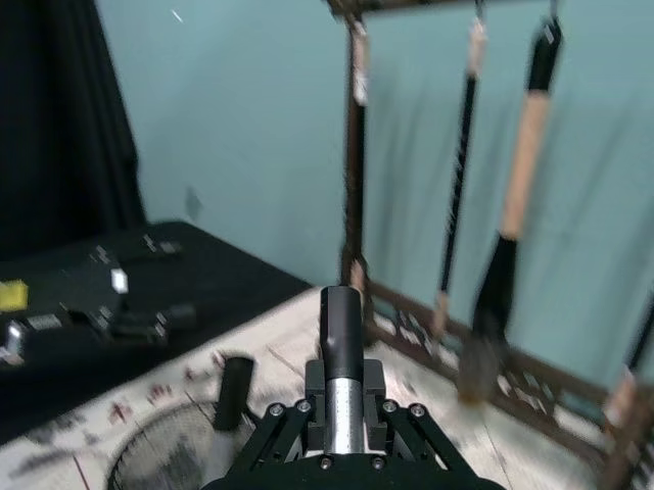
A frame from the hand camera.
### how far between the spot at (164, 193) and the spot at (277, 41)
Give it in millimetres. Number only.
457

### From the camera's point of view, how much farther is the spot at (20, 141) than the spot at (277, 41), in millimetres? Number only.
308

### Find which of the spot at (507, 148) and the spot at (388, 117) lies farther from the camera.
spot at (388, 117)

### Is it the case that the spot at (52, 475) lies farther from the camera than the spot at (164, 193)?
No

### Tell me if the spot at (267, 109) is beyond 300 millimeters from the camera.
Yes

